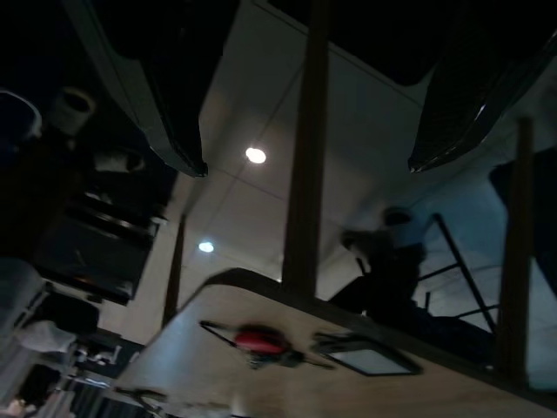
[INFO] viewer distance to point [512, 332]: 621 mm.
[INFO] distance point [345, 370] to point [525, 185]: 654 mm.
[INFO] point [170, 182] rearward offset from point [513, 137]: 419 mm.
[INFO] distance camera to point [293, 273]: 471 mm.
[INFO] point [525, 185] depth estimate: 801 mm.
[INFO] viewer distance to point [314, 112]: 563 mm.
